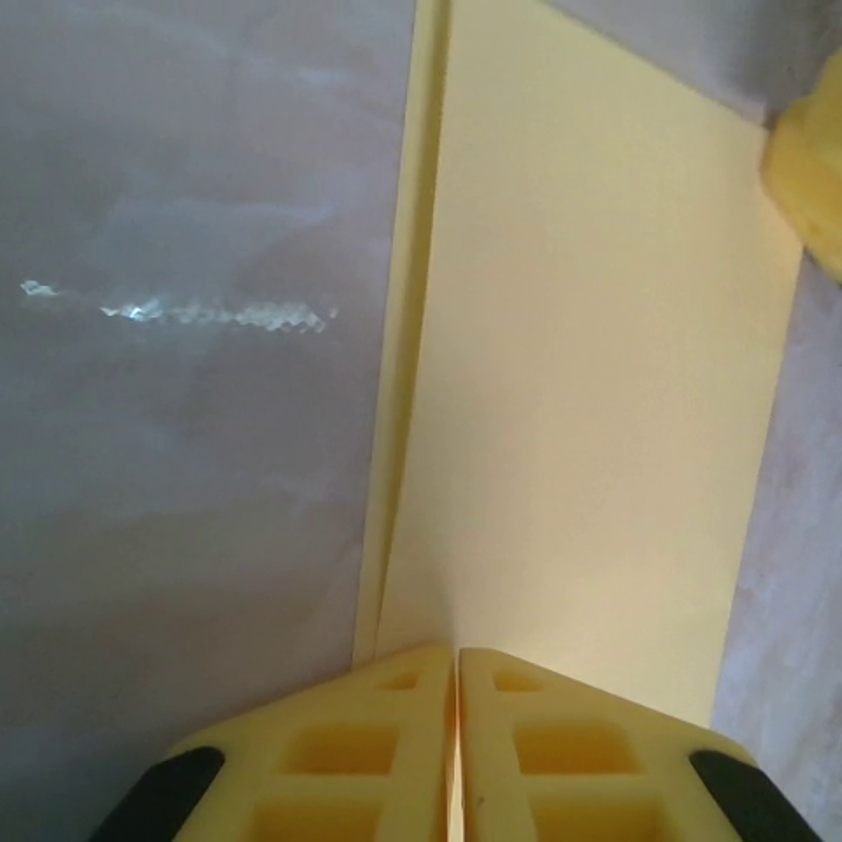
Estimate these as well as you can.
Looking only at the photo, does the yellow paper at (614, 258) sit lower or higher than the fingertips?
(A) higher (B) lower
A
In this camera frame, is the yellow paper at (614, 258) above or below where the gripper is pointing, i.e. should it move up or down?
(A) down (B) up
B
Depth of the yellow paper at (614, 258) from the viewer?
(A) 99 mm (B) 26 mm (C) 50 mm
A
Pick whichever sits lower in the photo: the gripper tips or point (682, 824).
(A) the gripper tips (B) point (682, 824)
B
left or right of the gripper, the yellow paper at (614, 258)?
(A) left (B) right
B
